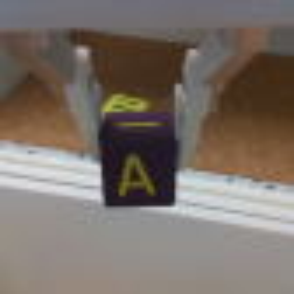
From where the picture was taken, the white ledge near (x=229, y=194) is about 31 cm away.
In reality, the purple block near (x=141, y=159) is 4 cm wide.
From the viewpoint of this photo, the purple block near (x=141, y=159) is 20 cm away.
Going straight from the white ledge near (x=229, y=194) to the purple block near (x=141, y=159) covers 13 cm.
